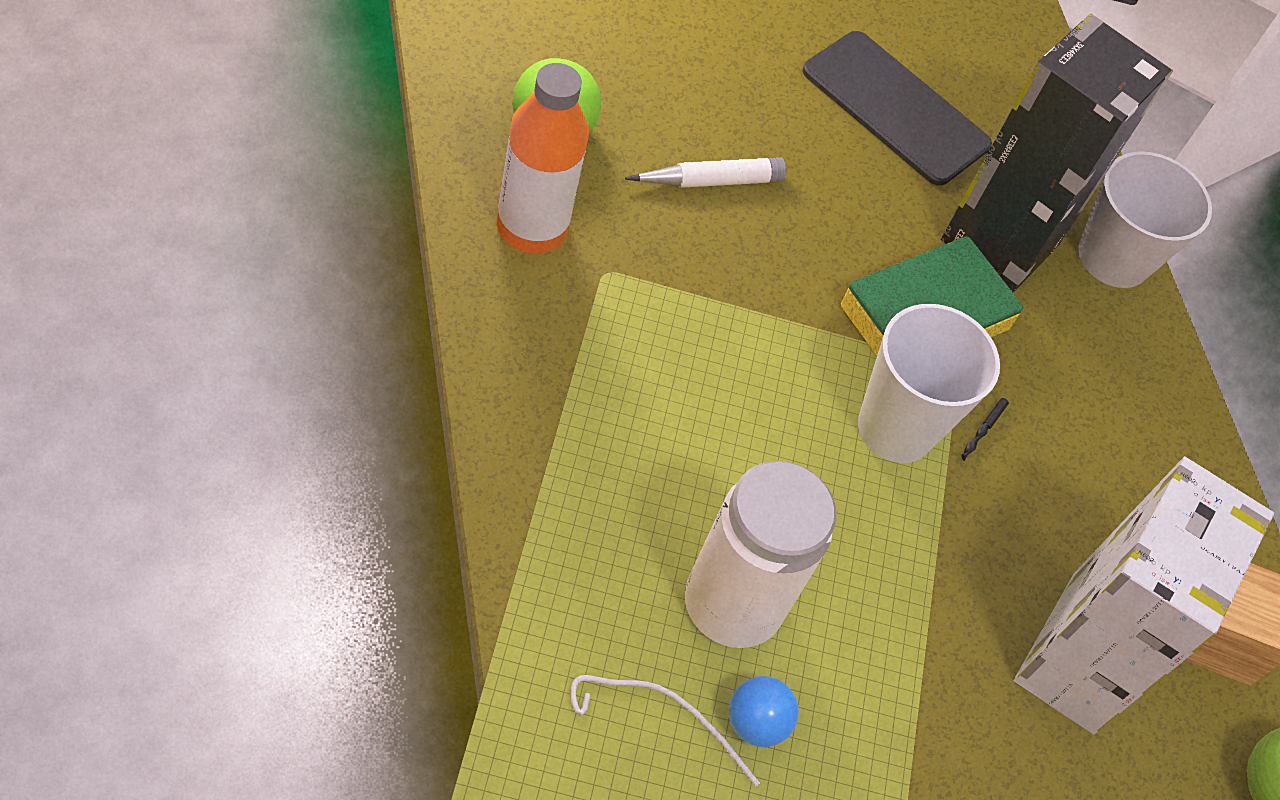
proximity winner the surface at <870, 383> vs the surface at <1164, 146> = the surface at <870, 383>
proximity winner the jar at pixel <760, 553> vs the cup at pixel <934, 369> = the jar
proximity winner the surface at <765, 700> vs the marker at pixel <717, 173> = the surface at <765, 700>
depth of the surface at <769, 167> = 47 inches
